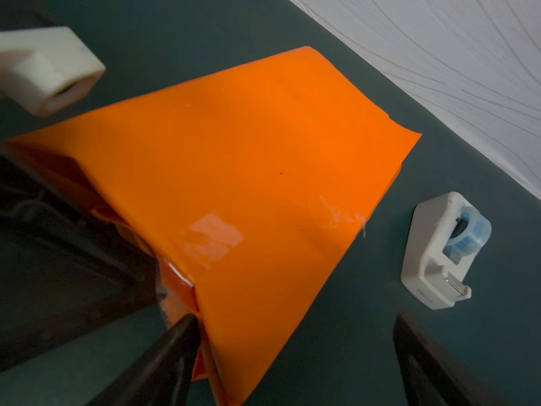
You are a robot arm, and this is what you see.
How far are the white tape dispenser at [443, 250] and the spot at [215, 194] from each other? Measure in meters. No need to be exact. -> The direct distance between the white tape dispenser at [443, 250] and the spot at [215, 194] works out to 0.25 meters.
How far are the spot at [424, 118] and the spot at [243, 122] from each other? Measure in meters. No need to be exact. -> The direct distance between the spot at [424, 118] and the spot at [243, 122] works out to 0.41 meters.
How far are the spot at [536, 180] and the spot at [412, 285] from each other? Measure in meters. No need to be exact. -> The direct distance between the spot at [536, 180] and the spot at [412, 285] works out to 0.46 meters.
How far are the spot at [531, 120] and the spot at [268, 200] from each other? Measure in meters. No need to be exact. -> The direct distance between the spot at [531, 120] and the spot at [268, 200] works out to 0.51 meters.
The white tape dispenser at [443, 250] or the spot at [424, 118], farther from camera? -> Of the white tape dispenser at [443, 250] and the spot at [424, 118], the more distant from the viewpoint is the spot at [424, 118].
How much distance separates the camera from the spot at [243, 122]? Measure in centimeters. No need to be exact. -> In this image, the depth of the spot at [243, 122] is roughly 15 centimeters.
